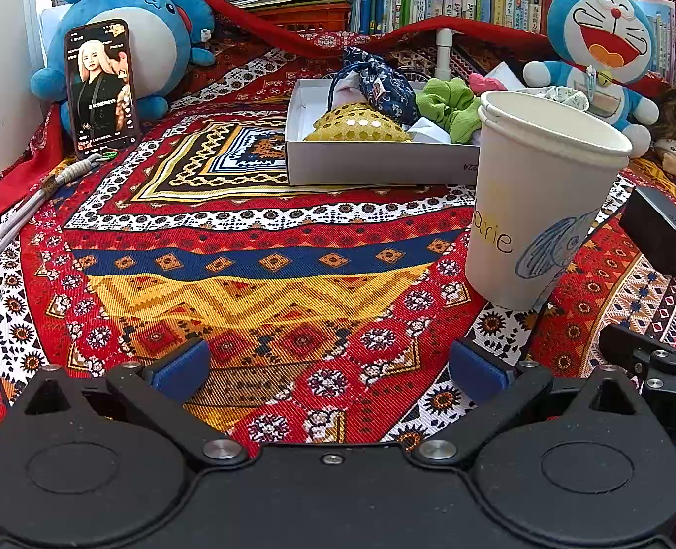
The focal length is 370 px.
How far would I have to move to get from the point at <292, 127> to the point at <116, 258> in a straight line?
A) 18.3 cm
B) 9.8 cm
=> A)
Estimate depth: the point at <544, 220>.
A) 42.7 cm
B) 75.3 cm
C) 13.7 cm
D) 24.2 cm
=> C)
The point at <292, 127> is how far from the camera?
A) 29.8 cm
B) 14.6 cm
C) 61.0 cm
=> A)
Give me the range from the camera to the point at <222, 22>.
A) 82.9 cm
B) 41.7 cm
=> B)
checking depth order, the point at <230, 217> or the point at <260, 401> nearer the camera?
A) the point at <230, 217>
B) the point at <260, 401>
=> B)
